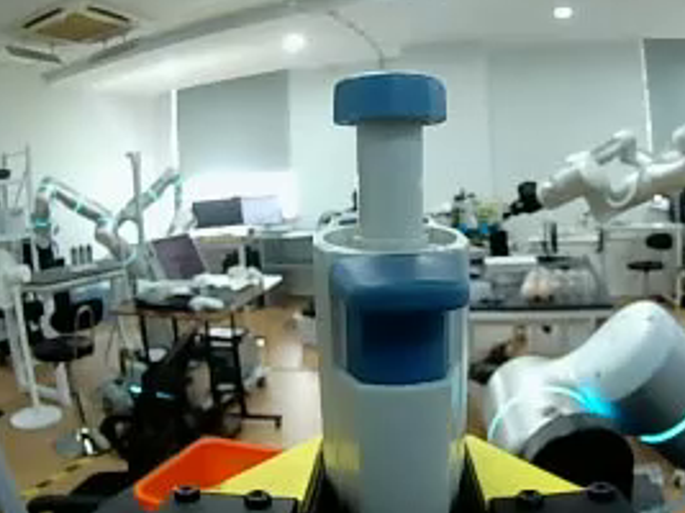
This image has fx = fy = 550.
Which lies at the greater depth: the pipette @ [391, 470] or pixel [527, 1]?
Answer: Pixel [527, 1] is farther.
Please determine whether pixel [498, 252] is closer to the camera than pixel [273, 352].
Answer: yes
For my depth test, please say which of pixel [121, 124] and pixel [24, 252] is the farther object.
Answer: That's pixel [121, 124].
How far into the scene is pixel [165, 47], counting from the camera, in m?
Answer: Looks like 4.21 m.
